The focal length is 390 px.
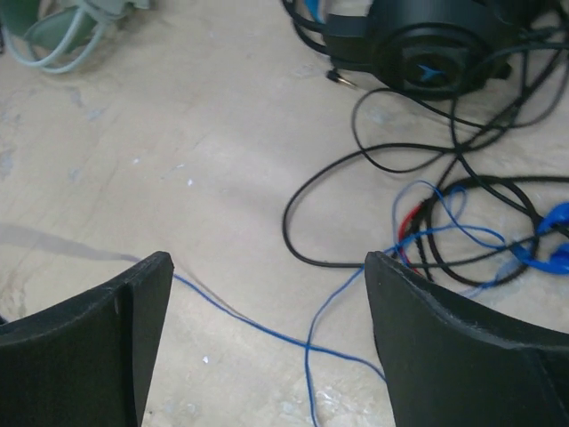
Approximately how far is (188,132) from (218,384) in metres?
0.239

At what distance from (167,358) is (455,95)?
0.325 metres

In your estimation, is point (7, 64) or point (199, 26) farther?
point (7, 64)

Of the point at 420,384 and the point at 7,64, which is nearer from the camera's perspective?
the point at 420,384

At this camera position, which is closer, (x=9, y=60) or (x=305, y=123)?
(x=305, y=123)

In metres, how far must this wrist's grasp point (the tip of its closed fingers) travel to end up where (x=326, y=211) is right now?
0.187

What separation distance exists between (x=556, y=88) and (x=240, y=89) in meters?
0.261

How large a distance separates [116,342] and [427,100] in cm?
28.3

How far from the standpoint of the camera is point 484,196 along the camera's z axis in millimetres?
297

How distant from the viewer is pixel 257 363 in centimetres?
32.6

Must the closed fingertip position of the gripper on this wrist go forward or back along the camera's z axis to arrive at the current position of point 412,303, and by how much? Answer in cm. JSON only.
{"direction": "back", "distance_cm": 4.7}

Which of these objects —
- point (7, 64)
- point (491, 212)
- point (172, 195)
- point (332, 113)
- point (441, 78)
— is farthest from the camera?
point (7, 64)

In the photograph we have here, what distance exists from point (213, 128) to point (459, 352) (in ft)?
1.102

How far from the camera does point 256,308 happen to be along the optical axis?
13.17 inches

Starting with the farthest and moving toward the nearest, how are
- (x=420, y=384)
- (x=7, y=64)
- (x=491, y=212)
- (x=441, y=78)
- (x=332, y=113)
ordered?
1. (x=7, y=64)
2. (x=332, y=113)
3. (x=491, y=212)
4. (x=441, y=78)
5. (x=420, y=384)

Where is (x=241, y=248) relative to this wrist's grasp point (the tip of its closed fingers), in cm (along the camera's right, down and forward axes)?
(-3.3, 1.4, 19.9)

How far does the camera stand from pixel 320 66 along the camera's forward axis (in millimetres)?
355

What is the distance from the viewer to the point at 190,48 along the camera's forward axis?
40.1 centimetres

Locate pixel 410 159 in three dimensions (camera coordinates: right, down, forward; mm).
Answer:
(102, -44, 318)

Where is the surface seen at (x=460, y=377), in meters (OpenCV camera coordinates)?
(0.035, 0.033, 0.077)

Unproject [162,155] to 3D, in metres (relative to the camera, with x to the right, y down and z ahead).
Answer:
(-0.125, -0.059, 0.390)

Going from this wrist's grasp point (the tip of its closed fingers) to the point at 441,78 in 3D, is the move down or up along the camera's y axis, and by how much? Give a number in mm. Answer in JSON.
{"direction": "up", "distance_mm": 112}

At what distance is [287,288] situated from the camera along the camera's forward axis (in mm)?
329

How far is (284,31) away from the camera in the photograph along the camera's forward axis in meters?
0.372

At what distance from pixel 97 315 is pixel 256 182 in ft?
0.899

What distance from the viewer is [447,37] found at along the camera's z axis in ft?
0.781

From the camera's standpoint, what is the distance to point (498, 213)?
29.2cm
